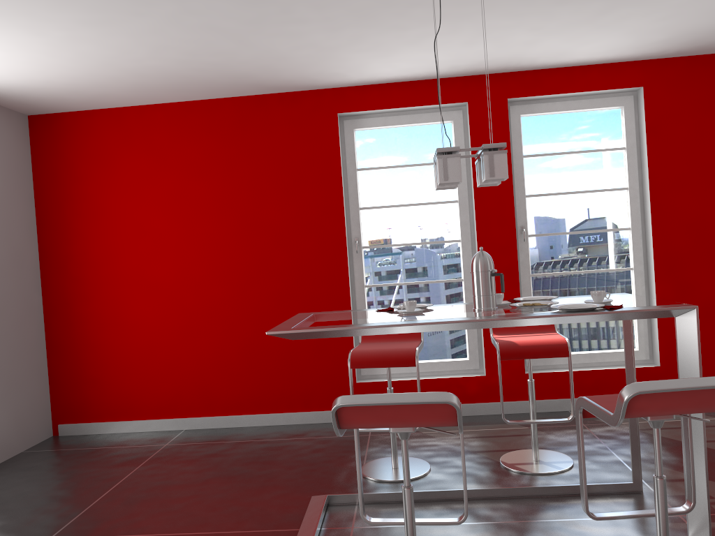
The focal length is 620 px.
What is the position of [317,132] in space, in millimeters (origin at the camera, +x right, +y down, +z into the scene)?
(-312, -1051, 4815)

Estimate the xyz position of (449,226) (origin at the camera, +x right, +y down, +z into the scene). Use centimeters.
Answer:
(72, -33, 488)

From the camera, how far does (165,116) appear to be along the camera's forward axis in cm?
490

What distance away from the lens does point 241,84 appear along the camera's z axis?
4.53m

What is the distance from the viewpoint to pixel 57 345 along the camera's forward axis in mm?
5010

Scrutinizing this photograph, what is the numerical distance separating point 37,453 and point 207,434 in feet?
4.00

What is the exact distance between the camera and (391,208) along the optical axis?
16.1ft

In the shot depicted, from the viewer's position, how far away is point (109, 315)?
4973 millimetres

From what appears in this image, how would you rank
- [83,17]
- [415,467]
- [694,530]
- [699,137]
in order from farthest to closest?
[699,137] > [415,467] > [83,17] > [694,530]

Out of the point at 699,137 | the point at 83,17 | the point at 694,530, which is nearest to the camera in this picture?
the point at 694,530

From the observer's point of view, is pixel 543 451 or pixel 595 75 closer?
pixel 543 451

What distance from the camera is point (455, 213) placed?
487 centimetres

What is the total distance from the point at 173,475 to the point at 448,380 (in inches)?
83.2

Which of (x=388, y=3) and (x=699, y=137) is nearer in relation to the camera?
(x=388, y=3)

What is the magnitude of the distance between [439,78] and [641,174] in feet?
5.64

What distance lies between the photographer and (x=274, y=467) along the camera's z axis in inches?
152

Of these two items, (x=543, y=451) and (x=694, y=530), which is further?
(x=543, y=451)

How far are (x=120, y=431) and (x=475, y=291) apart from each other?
348cm

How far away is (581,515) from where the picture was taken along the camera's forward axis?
2.90 m

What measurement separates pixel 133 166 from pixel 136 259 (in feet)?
2.44

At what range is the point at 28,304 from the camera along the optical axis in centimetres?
483

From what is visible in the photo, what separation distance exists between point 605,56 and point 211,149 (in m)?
3.03

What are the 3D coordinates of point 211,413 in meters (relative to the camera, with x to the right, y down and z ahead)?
(-1.16, 1.16, 4.93)
